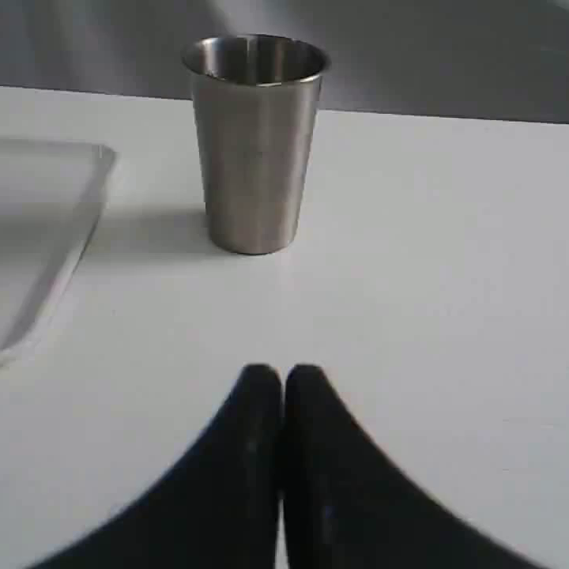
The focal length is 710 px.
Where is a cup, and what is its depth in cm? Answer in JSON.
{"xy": [253, 149], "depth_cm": 41.1}
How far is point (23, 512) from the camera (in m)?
0.29
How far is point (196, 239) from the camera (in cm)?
48.2
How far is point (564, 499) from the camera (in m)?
0.32
